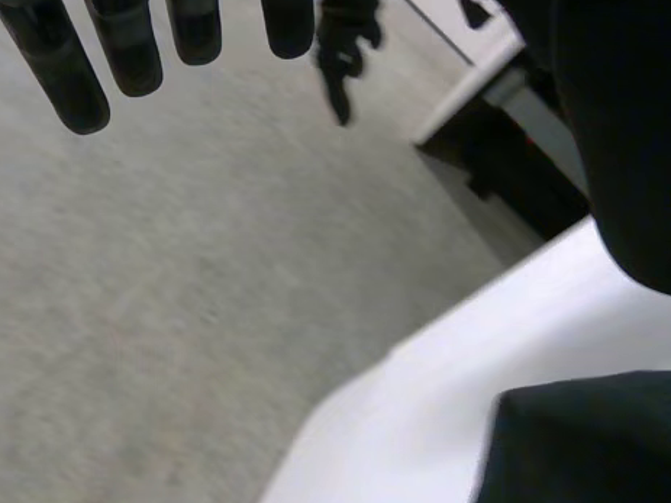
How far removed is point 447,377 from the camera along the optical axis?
0.560 m

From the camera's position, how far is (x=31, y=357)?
2.089 ft

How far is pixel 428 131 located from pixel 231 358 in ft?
3.576

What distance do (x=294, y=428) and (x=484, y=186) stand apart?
1.215m

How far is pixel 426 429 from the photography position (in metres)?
0.509

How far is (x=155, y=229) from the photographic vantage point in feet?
2.838

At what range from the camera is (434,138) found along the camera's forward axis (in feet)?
5.694

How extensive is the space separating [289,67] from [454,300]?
71.4 cm

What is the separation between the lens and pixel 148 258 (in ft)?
2.711

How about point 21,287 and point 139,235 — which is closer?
point 21,287

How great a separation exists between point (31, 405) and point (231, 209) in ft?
1.604

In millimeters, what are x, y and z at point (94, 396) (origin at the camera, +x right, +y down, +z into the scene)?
(-287, 173, 661)

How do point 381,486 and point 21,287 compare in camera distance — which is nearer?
point 381,486

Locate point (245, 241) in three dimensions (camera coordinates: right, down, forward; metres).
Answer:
(-0.157, -0.018, 0.982)

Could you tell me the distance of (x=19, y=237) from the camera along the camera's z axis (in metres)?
0.710

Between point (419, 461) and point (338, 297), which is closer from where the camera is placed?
point (419, 461)

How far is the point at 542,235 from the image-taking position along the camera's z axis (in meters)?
1.832
